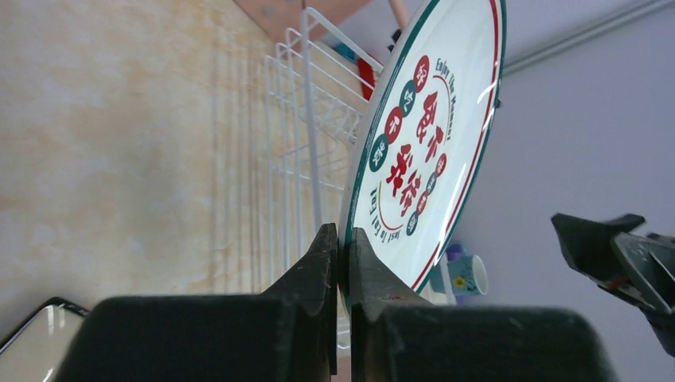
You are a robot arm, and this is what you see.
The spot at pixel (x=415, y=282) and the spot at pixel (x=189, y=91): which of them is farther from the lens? The spot at pixel (x=189, y=91).
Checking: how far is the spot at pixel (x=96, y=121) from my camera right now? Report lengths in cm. Approx. 31.0 centimeters.
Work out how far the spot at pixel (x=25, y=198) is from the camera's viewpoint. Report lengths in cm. Approx. 25.7 centimeters.
